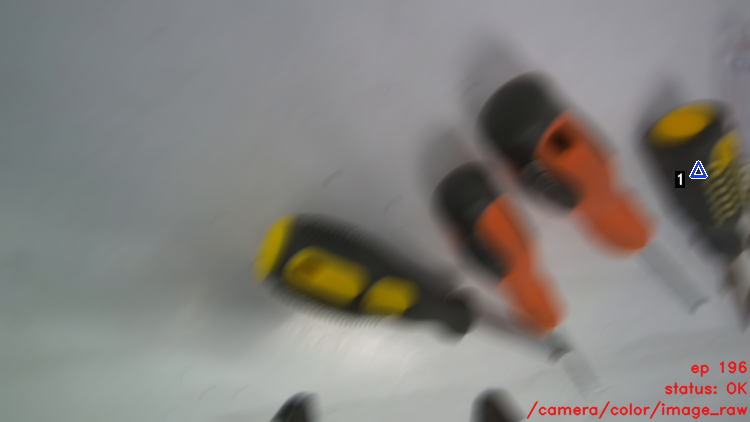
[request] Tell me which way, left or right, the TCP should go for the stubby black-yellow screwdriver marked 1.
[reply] right
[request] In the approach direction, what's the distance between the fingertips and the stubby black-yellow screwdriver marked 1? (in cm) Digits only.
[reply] 7.4
